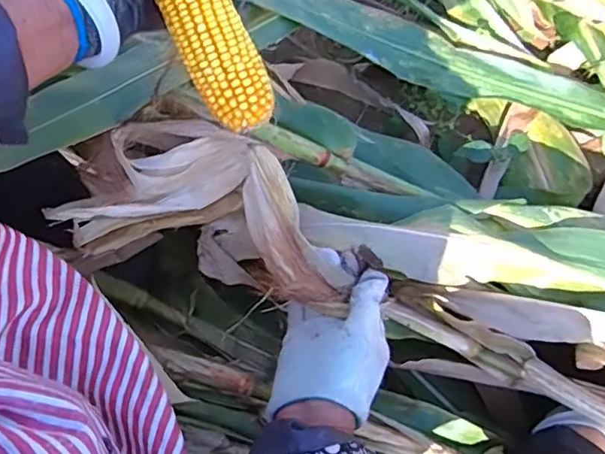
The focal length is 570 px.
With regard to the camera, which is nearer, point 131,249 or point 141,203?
point 141,203

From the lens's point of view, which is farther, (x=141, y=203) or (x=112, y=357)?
(x=141, y=203)

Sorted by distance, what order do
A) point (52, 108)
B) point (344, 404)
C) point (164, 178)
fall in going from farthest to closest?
1. point (164, 178)
2. point (52, 108)
3. point (344, 404)

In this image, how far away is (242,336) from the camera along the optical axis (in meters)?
0.662

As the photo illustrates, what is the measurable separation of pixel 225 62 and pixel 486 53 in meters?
0.494

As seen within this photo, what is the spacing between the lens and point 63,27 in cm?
35.1

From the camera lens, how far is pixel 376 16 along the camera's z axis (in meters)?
0.733

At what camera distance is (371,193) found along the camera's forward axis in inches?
23.34

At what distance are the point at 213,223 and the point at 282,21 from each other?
28.9 cm

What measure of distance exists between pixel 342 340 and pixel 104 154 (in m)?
0.295

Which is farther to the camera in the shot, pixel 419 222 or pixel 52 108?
pixel 419 222

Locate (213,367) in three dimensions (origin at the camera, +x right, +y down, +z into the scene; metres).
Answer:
(-0.091, 0.144, 0.580)

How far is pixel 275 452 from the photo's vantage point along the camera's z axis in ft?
1.184

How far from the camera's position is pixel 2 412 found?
0.304 metres

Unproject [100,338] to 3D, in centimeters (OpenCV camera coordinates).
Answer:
(-15.1, 8.3, 41.6)

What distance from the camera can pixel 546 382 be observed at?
23.38 inches

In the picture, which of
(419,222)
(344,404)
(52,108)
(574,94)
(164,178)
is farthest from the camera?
(574,94)

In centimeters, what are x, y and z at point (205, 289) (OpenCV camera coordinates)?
(-11.1, 7.2, 64.6)

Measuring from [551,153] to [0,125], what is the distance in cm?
70.3

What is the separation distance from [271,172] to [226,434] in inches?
10.31

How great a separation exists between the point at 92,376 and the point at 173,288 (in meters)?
0.311

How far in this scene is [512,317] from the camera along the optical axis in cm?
60.4

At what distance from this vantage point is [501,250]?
56.6 centimetres
